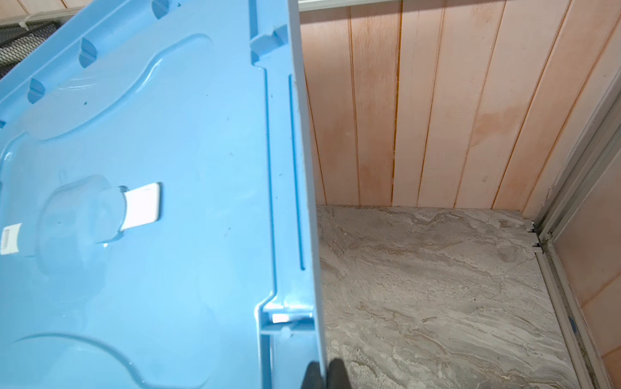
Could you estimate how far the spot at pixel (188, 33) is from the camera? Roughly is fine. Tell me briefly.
Around 16 centimetres.

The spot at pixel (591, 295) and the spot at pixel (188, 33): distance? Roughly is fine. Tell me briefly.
Somewhere around 61 centimetres.

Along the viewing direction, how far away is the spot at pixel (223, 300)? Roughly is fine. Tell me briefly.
11 centimetres.

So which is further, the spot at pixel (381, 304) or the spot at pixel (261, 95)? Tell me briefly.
The spot at pixel (381, 304), it's more distant.

